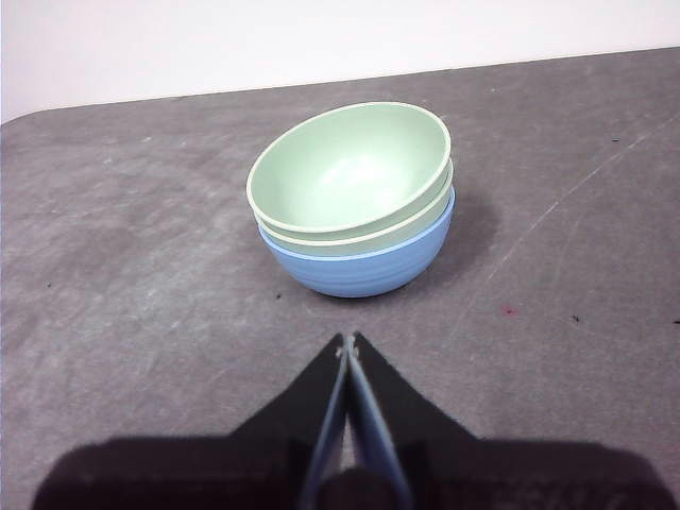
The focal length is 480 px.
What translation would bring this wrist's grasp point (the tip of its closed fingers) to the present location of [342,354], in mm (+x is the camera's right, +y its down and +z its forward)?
(-1, -2, -20)

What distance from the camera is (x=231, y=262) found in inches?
15.62

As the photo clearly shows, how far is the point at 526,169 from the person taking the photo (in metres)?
0.433

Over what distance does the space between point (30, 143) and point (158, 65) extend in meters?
0.244

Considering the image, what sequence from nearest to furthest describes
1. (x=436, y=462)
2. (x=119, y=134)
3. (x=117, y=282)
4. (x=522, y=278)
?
1. (x=436, y=462)
2. (x=522, y=278)
3. (x=117, y=282)
4. (x=119, y=134)

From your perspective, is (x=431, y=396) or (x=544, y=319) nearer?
(x=431, y=396)

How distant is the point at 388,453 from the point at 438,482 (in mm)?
27

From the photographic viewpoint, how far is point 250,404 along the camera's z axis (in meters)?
0.274

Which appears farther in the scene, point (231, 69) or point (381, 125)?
point (231, 69)

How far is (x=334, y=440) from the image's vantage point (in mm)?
104

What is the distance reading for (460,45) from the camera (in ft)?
2.263

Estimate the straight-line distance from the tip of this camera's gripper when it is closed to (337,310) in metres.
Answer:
0.193

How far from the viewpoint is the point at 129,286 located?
1.283 feet

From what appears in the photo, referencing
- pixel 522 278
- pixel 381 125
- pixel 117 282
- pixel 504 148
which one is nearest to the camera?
pixel 522 278

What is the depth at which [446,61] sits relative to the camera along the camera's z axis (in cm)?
70.9

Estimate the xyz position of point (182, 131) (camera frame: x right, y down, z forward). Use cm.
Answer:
(-24.1, -17.7, 69.7)

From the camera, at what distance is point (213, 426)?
265 mm

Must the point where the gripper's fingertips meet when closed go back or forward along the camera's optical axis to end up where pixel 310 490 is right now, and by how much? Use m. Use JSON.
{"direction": "back", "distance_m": 0.057}

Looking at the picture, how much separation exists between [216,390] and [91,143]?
0.580m

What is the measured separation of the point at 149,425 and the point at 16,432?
0.085 m

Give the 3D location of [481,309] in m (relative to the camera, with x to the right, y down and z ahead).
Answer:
(0.084, 0.036, 0.302)

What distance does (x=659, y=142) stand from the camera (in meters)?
0.428

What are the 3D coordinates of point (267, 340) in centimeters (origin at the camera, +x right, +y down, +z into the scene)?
(-5.3, 5.7, 31.4)

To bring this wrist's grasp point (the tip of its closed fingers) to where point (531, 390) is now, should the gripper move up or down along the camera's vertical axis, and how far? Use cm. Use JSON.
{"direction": "down", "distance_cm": 4.5}

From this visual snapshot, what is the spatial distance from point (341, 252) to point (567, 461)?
0.736 ft

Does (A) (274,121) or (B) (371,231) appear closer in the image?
(B) (371,231)

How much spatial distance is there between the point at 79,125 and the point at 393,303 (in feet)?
2.418
